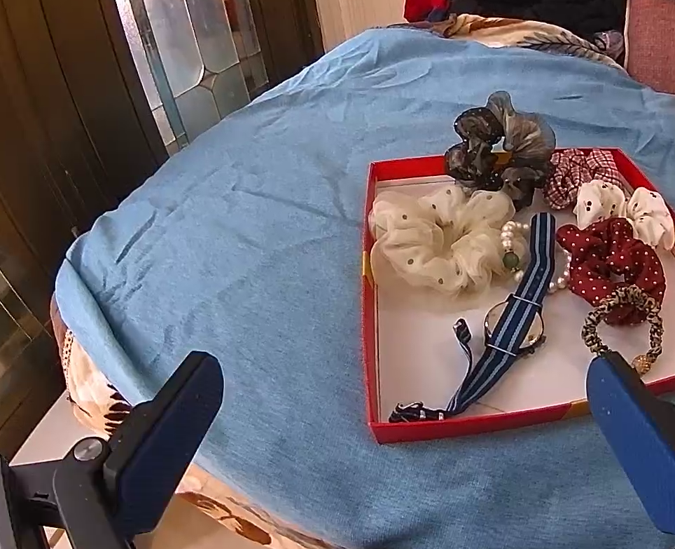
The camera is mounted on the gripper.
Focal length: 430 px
**Question:** How much distance lies between the point at column 570, row 356 and the striped-strap watch near column 515, row 315, point to point?
**Answer:** 4.7 centimetres

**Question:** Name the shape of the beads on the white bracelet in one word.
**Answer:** Round

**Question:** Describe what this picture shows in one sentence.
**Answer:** A red-edged box holding several scrunchies, a beaded bracelet, a hair tie and a watch with a striped strap sits on a blue cloth, with two blue-padded gripper fingers in the foreground.

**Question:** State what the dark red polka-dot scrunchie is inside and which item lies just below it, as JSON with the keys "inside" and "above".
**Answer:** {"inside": "red-edged box", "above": "leopard-print hair tie"}

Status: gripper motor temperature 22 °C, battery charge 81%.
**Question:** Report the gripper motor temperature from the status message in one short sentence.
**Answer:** The gripper motor temperature is 22 °C.

**Question:** Estimate the distance from the camera to the striped-strap watch near column 515, row 315.
**Answer:** 26.4 centimetres

